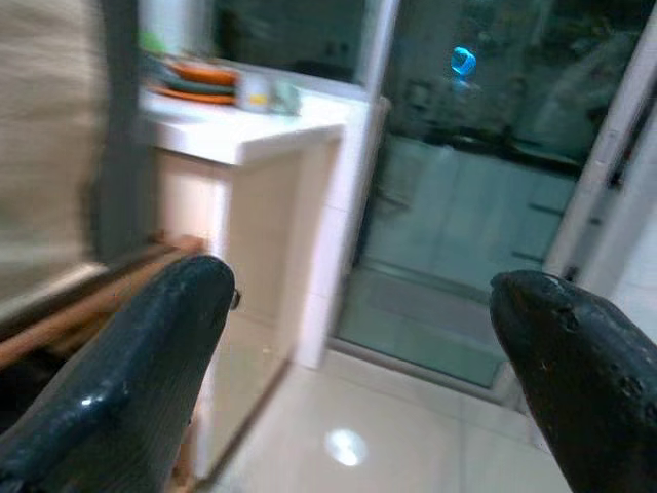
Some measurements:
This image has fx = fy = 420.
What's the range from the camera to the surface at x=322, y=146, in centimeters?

Estimated at 95.6 centimeters.

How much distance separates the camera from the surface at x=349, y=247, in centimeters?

The surface at x=349, y=247 sits about 124.3 centimeters away.

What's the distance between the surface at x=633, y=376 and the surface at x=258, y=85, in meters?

That's roughly 0.934 meters.

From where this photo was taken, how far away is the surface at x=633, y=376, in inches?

Maybe 2.4 inches.

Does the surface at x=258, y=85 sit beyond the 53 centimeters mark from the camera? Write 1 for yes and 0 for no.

1

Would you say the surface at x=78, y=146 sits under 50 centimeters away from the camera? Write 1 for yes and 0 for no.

1

